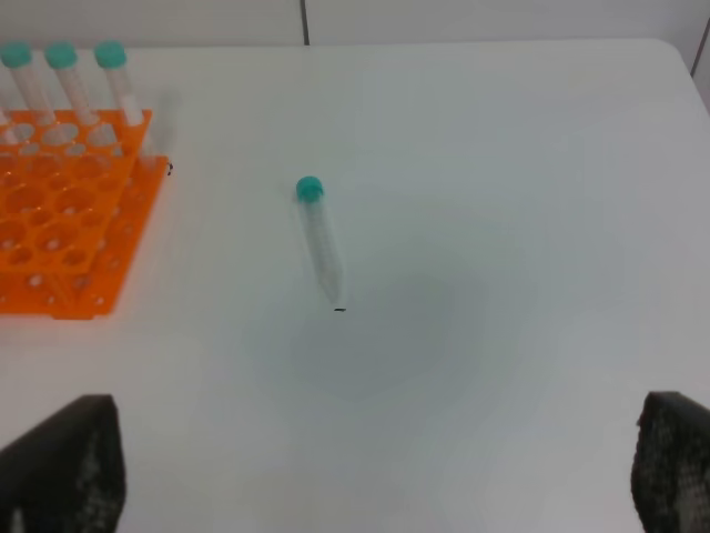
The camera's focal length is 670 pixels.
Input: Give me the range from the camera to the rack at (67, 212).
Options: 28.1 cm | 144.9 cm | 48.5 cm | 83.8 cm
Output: 48.5 cm
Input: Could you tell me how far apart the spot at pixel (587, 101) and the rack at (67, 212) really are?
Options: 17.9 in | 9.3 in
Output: 17.9 in
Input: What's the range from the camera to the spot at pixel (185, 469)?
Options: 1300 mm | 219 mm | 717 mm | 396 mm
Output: 396 mm
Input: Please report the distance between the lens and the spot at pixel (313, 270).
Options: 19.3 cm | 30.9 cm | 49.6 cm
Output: 49.6 cm
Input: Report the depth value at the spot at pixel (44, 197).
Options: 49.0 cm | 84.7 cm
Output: 49.0 cm
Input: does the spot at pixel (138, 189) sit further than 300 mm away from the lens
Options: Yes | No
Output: Yes
